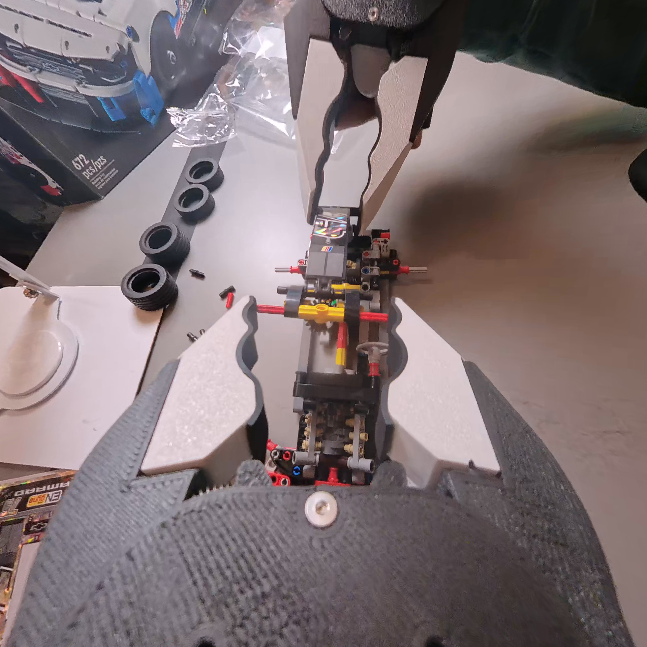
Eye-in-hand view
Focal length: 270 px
For this image, is the grey table near <490, 315> less than 36 cm away from the camera? (Y/N)
Answer: Y.
For this image, is the red cross axle near <373, 317> less than 30 cm away from the camera? (Y/N)
Answer: Y.
For this image, is the spot at <207, 16> less than 70 cm away from the camera? (Y/N)
Answer: Y.
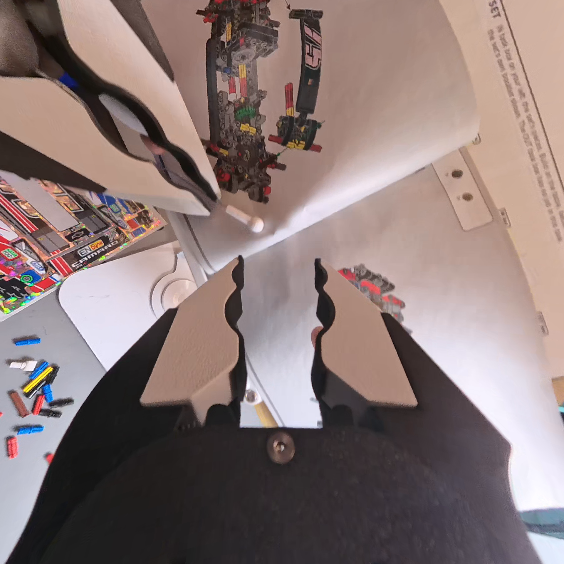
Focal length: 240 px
For this image, is the shiny sticker sheet near <61, 232> less than 40 cm away from the camera? (Y/N)
Answer: Y.
For this image, is the spot at <389, 99> less than 32 cm away from the camera? (Y/N)
Answer: Y.
For this image, is the spot at <3, 155> less than 17 cm away from the camera? (Y/N)
Answer: Y.
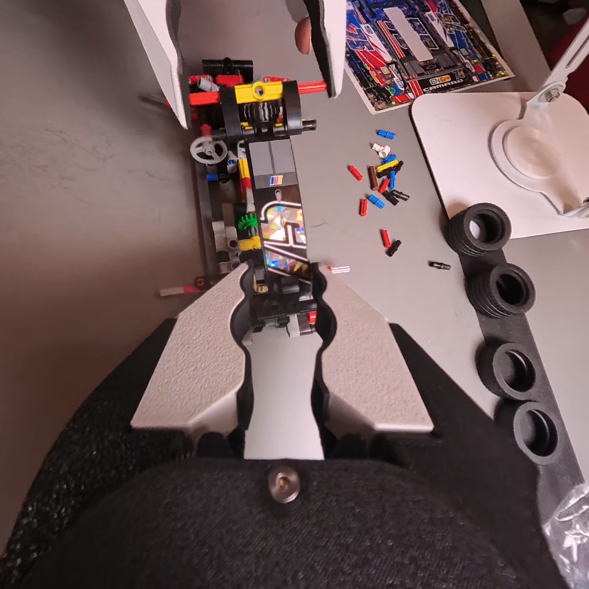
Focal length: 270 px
For this image, is the shiny holographic sticker near <284, 225> less than 20 cm away from the camera? (Y/N)
Answer: Y.
For this image, is the spot at <585, 262> less than 60 cm away from the camera? (Y/N)
Answer: Y.
For this image, is the spot at <103, 367> less than 8 cm away from the camera? (Y/N)
Answer: N.
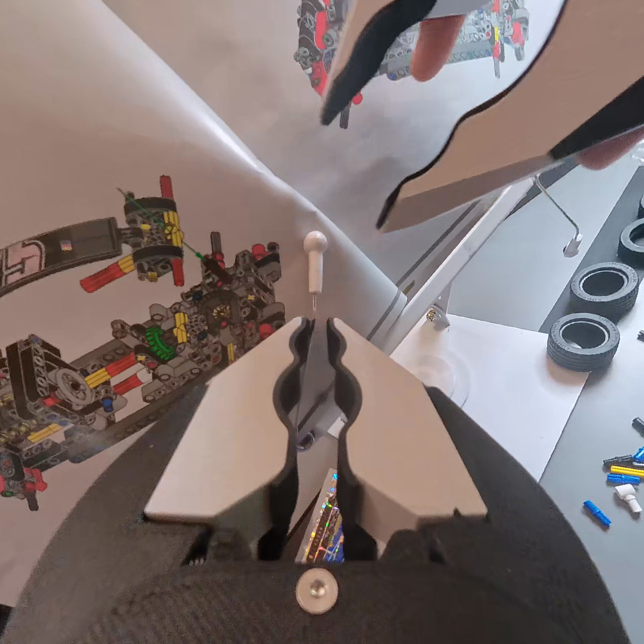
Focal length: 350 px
For this image, is the white book stand near <501, 379> less than 19 cm away from the camera? (Y/N)
Answer: N.
For this image, is the instruction booklet near <85, 120> less than 7.6 cm away from the camera? (Y/N)
Answer: N.
For this image, is the spot at <256, 76> less than 30 cm away from the camera? (Y/N)
Answer: Y.
